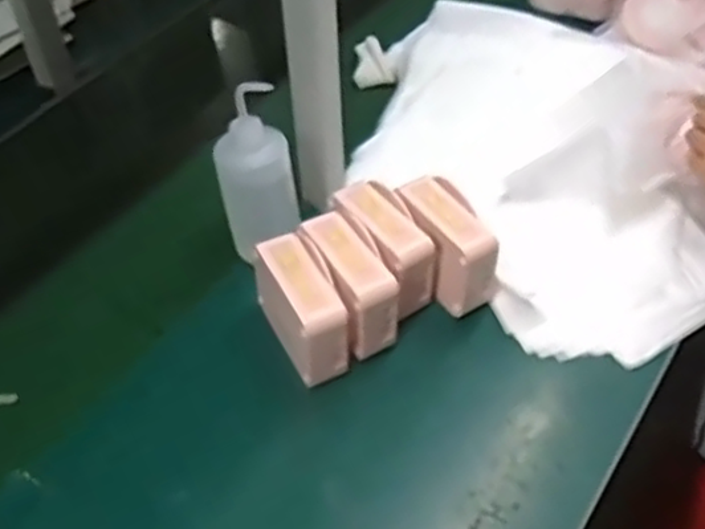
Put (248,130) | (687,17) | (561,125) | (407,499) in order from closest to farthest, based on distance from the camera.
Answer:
(407,499) → (248,130) → (561,125) → (687,17)

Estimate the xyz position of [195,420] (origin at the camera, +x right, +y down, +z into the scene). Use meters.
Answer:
(-0.147, 0.146, 0.791)

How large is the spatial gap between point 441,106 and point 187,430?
49.7 centimetres

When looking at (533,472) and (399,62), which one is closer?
(533,472)

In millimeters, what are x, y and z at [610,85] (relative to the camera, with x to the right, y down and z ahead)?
(285, -198, 939)

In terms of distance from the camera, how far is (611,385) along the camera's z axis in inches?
32.05

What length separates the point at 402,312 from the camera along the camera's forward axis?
2.771 feet

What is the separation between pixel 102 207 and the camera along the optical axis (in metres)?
1.050

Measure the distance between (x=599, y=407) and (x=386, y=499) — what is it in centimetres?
22.6

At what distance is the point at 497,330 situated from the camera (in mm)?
858

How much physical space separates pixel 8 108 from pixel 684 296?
86.1cm

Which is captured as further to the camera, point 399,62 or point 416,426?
point 399,62

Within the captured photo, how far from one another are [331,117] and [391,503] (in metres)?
0.399

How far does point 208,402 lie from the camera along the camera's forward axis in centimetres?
80.2

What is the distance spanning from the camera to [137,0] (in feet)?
4.272

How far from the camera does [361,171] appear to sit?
1.012 m

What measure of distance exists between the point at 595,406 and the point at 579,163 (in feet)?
0.929

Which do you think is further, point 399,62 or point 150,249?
point 399,62

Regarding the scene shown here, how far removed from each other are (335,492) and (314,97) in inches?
15.57

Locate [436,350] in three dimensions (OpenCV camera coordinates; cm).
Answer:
(8.3, 8.5, 83.7)

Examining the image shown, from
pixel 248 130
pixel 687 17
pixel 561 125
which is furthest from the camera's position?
pixel 687 17

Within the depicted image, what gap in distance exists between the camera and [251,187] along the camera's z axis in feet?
2.754

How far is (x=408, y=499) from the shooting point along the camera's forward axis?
72.9cm
